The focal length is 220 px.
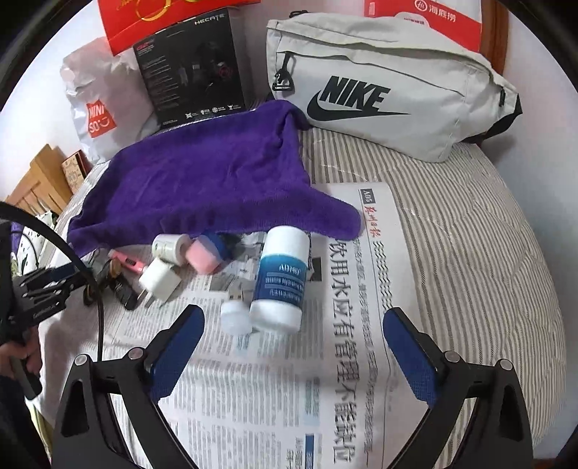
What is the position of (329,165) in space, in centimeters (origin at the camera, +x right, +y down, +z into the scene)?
(4.5, -10.0, 26.4)

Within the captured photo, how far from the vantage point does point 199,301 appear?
0.18 m

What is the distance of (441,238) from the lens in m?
0.19

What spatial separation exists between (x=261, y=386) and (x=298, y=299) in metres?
0.07

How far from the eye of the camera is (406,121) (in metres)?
0.23

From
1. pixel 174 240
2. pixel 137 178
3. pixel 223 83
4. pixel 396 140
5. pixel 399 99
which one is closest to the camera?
pixel 174 240

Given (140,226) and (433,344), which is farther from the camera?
(140,226)

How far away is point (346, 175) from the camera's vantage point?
0.818 ft

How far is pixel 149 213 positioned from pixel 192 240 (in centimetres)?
5.6

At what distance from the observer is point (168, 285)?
0.562 feet

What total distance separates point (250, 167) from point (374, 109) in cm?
18.0

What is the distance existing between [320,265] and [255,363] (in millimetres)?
95

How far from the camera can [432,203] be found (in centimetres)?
21.9

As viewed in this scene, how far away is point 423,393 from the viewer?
6.0cm

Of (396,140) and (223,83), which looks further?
(223,83)

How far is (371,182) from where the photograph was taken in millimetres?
230

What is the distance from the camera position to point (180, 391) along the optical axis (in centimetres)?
12.7

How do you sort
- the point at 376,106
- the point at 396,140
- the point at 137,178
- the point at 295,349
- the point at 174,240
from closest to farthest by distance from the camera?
1. the point at 295,349
2. the point at 174,240
3. the point at 376,106
4. the point at 396,140
5. the point at 137,178

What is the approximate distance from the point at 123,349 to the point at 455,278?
31.7 centimetres

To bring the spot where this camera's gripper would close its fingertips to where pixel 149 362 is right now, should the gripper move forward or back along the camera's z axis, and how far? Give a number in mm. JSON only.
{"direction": "back", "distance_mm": 69}

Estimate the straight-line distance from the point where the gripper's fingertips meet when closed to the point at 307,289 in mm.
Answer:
48

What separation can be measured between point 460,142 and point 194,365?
516mm

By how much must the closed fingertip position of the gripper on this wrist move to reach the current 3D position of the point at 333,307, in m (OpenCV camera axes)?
(0.029, 0.012, 0.036)

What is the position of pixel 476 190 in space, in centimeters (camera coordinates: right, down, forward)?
(26.1, -7.9, 23.2)

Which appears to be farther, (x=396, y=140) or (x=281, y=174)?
(x=396, y=140)

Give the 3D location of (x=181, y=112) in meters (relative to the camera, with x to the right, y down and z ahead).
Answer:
(-0.241, -0.284, 0.371)

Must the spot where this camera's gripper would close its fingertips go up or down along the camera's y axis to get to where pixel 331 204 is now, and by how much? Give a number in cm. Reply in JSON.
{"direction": "up", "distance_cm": 7.0}
